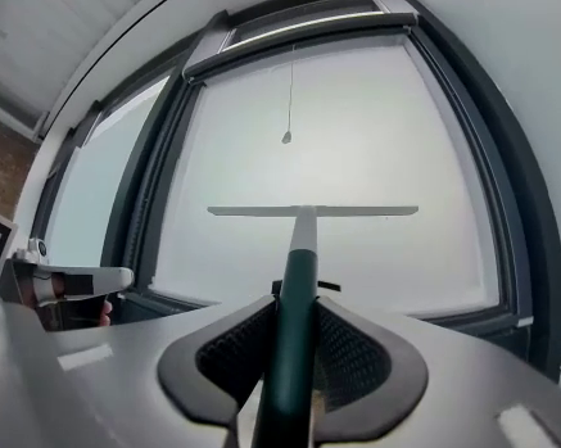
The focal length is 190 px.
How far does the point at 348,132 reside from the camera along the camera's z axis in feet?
1.315

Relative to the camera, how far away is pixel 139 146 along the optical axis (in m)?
0.507

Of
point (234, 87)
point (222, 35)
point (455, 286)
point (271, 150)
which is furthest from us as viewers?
point (222, 35)

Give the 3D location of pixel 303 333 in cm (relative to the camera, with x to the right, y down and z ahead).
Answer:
(1.1, 5.7, 9.5)

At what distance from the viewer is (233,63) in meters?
0.524

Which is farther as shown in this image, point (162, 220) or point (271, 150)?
point (162, 220)

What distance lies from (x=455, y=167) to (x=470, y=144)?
0.202 ft

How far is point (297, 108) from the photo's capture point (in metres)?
0.472

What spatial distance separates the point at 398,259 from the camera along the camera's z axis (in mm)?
305

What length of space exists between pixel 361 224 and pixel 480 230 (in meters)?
0.230

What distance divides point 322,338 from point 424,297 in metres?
0.292

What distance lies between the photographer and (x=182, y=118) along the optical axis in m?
0.576

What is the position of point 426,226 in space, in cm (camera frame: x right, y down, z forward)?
(26.8, 0.9, 29.9)

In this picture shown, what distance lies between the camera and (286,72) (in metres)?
0.532

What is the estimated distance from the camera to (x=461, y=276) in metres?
0.256

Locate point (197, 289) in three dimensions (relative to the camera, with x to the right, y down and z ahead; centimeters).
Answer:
(-19.6, 15.3, 43.4)

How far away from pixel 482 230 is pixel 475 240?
0.025 m

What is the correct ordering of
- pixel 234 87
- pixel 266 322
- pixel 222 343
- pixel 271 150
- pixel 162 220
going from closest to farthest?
pixel 222 343 → pixel 266 322 → pixel 271 150 → pixel 162 220 → pixel 234 87

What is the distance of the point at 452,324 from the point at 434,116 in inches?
17.34

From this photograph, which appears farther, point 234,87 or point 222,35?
point 222,35

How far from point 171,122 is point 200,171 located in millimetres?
214

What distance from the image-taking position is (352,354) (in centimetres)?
7.1

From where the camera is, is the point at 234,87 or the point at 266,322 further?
the point at 234,87
